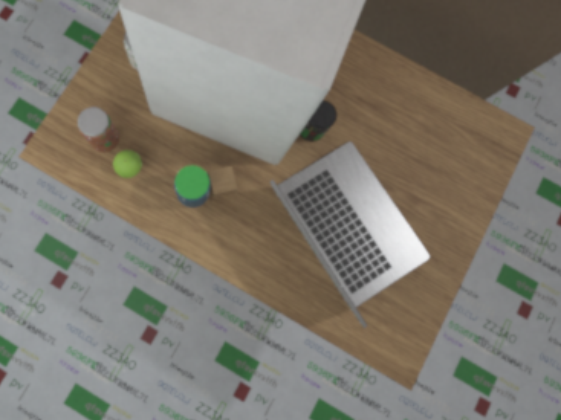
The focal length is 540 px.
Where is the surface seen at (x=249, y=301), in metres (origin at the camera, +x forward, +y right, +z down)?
(1.931, -0.112, 0.322)

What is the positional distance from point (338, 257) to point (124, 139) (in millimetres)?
561

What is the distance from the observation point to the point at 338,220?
1252 millimetres

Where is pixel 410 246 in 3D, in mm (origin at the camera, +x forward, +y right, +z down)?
(1269, 290, 80)

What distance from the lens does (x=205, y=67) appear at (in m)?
0.83

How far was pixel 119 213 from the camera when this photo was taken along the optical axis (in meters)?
1.19

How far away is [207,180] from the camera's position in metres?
1.10

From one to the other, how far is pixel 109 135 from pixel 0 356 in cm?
111.7

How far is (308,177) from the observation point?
4.114ft

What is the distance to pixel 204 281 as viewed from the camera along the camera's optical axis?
1915 millimetres

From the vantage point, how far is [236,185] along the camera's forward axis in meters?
1.19

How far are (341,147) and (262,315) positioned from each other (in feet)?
2.83

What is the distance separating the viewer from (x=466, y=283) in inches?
80.89

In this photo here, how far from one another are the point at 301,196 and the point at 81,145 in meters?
0.52
